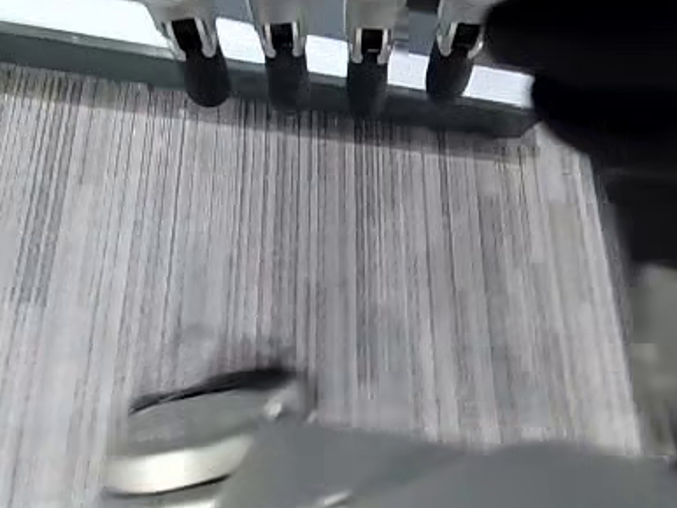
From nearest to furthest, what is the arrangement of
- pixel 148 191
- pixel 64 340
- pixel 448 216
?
pixel 64 340 → pixel 148 191 → pixel 448 216

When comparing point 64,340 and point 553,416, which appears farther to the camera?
point 553,416

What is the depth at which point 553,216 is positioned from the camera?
0.752 meters

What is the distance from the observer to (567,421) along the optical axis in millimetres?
675

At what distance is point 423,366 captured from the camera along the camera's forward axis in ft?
2.142

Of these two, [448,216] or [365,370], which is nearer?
[365,370]

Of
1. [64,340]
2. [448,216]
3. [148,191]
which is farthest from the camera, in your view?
[448,216]

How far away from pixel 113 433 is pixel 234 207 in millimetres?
271

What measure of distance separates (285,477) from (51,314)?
0.482 meters

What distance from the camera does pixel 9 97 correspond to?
0.626m

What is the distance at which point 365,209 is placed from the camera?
0.690 m

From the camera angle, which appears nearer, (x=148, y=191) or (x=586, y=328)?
(x=148, y=191)

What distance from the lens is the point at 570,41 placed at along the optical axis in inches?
2.27

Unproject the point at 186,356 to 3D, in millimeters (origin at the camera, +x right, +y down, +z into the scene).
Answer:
(-162, 110, 599)

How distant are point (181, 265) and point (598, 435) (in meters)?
0.551

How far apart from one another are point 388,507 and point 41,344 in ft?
1.749

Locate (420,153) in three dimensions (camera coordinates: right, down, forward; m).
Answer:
(0.111, -0.138, 0.730)

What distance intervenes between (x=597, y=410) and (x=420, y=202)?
0.349 metres

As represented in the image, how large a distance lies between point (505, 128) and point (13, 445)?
0.657m

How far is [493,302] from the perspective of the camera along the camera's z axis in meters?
0.697

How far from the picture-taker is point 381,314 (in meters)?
0.659

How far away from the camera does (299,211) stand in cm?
67.0

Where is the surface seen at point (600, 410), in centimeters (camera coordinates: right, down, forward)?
(33.5, 20.0, 68.9)
